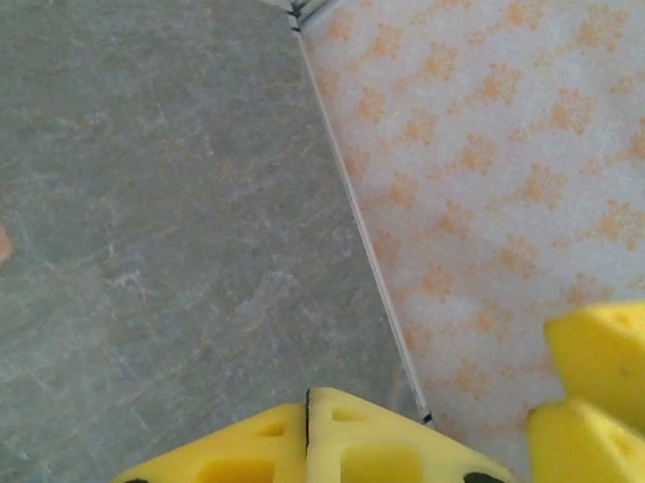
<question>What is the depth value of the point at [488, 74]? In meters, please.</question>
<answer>0.678 m.</answer>
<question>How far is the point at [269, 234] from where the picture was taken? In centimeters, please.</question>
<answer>Its depth is about 59.1 cm.</answer>
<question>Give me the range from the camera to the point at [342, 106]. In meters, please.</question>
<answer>Close to 0.829 m.</answer>
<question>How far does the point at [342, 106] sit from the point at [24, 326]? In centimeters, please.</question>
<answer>It's about 58.9 cm.</answer>
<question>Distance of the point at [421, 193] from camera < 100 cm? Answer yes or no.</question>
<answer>Yes.</answer>
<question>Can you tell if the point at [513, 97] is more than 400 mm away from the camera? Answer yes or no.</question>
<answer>Yes.</answer>
